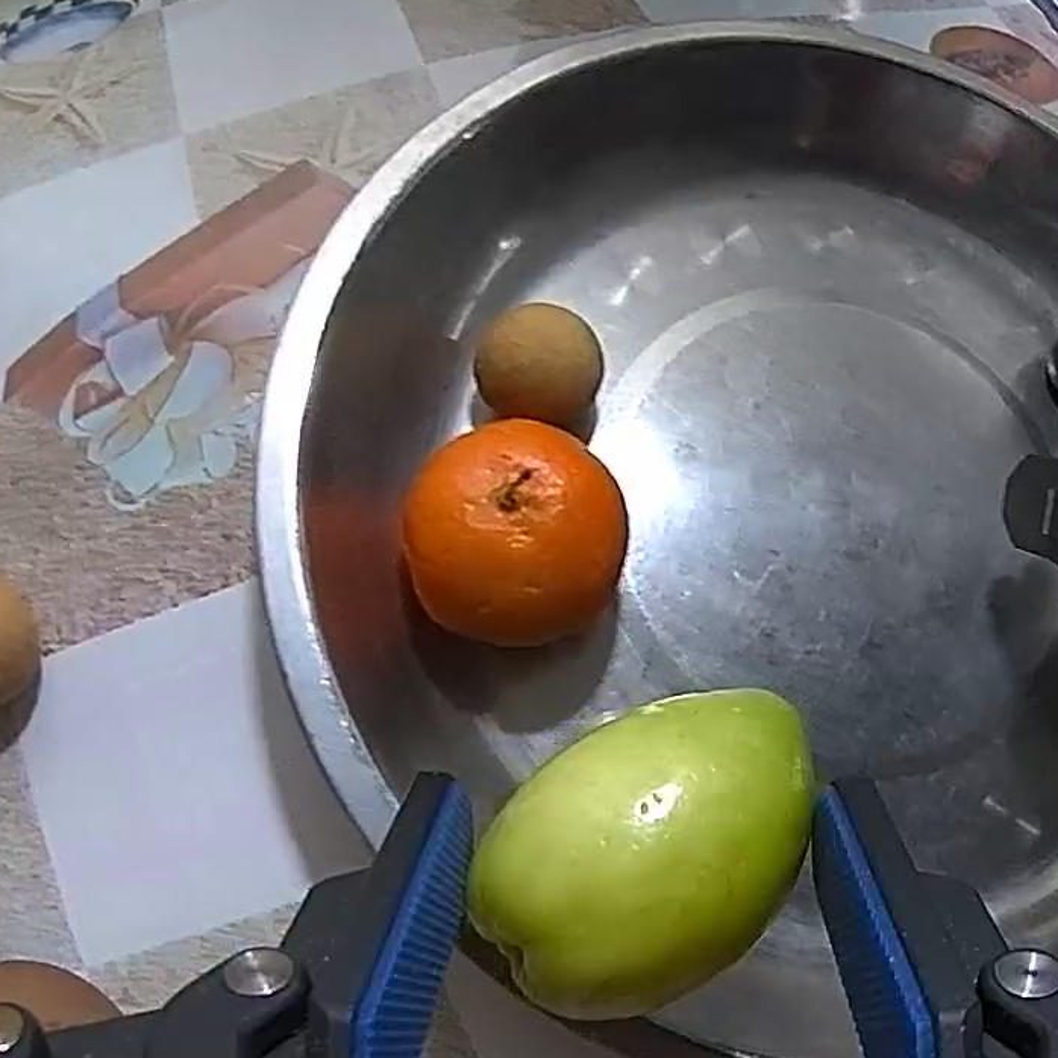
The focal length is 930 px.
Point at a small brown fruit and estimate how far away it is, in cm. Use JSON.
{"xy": [535, 363], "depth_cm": 17.4}
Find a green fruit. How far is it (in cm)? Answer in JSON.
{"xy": [644, 855], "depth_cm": 10.5}
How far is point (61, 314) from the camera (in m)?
0.18
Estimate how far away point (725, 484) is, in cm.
19.4
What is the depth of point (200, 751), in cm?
16.0
